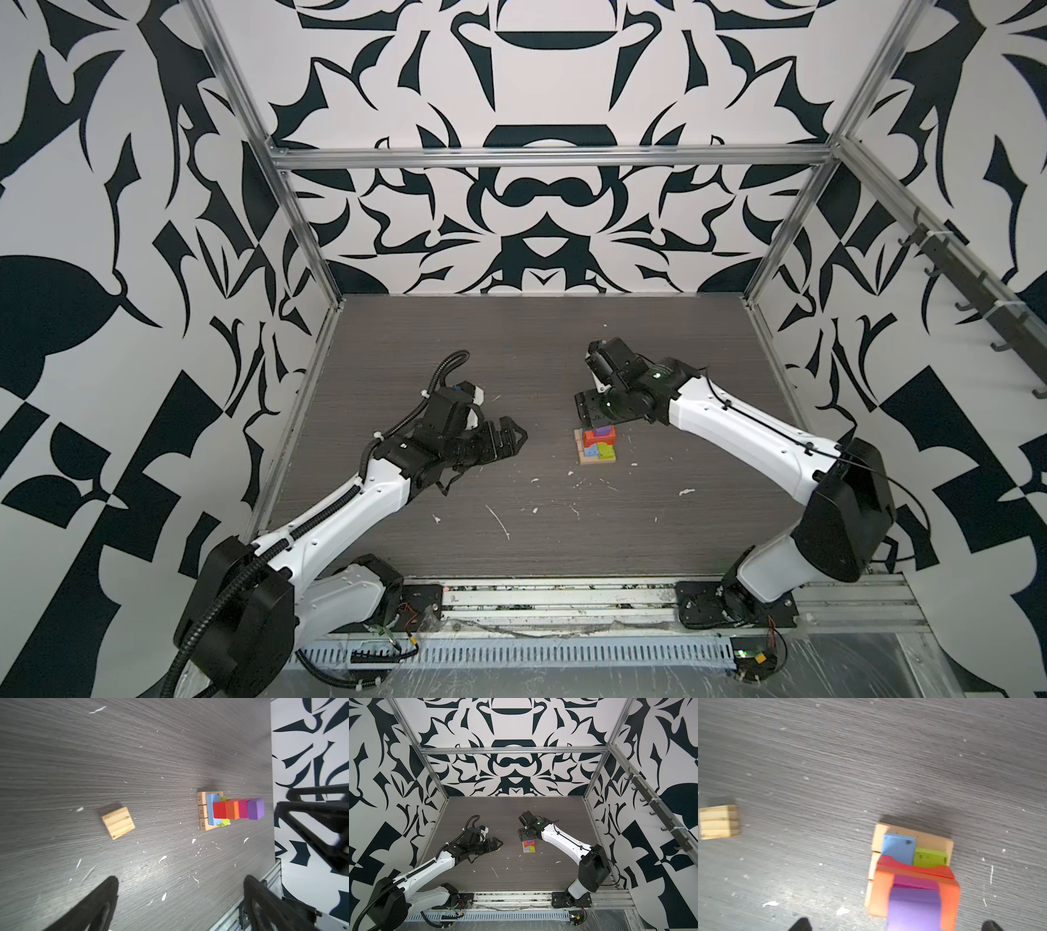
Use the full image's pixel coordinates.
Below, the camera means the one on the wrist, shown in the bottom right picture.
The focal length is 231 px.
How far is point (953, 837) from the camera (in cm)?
22.9
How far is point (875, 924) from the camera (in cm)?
23.4
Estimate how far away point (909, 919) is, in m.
0.134
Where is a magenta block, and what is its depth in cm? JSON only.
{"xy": [914, 881], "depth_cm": 15.0}
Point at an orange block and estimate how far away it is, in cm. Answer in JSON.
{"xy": [951, 902], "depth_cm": 15.6}
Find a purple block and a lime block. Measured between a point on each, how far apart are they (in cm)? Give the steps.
Purple block: pixel (913, 912), depth ≈ 13.4 cm
Lime block: pixel (931, 858), depth ≈ 20.1 cm
Difference in the image plane ≈ 2.4 cm
Depth difference = 20.1 - 13.4 = 6.7 cm
Total distance = √(difference in the image plane² + depth difference²) = √(2.4² + 6.7²) = 7.1 cm
